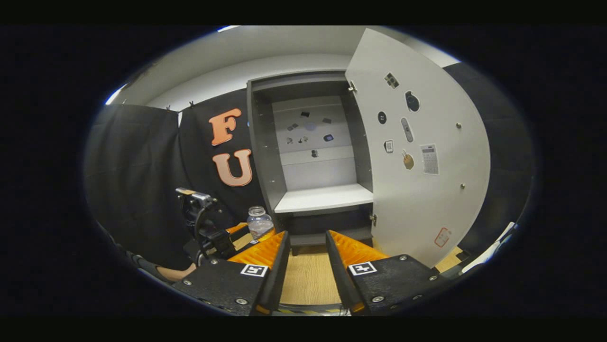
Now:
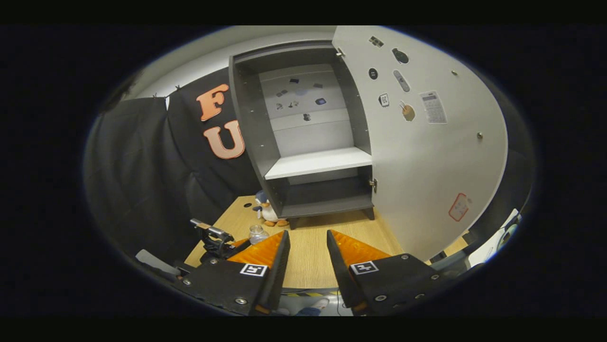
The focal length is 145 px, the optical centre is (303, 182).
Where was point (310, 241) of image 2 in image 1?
[311, 265]
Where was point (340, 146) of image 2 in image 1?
[344, 182]
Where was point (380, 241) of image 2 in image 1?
hidden
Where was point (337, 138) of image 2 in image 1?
[341, 175]
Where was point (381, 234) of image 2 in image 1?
hidden
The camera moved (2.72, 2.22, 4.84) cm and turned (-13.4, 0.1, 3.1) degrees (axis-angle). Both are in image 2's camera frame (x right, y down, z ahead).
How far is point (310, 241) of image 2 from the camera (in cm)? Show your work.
Same point in image 1: (311, 265)
Lens distortion: too large to triangulate
Depth by eye ≈ 52.0 cm
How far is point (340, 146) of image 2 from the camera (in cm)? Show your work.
Same point in image 1: (344, 182)
Lens distortion: too large to triangulate
Depth by eye ≈ 74.6 cm
